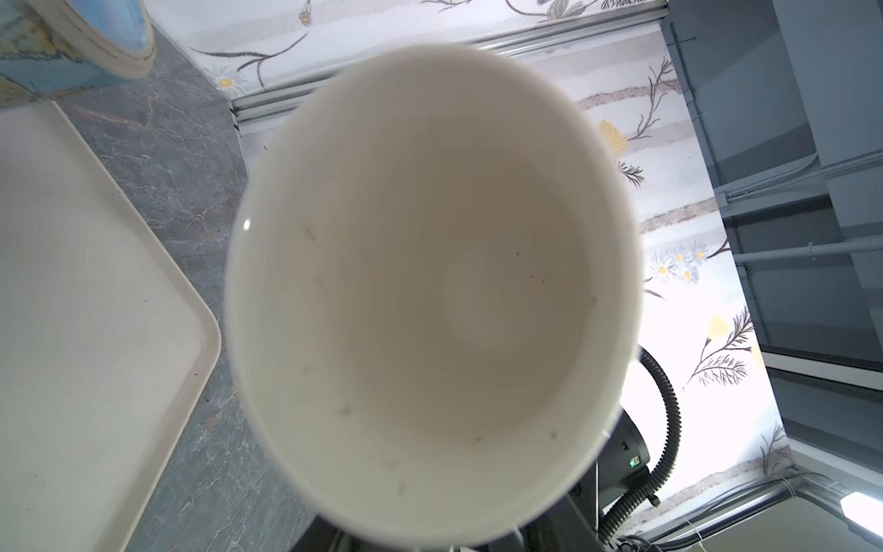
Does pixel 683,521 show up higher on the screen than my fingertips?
No.
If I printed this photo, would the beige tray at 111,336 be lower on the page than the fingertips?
No.
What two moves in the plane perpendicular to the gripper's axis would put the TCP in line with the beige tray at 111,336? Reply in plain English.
To center the beige tray at 111,336 on the tool axis, the gripper moves 243 mm left and 51 mm down.
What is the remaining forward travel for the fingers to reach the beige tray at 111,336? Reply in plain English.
Measured along the approach axis, the fingertips are short of the beige tray at 111,336 by 117 mm.
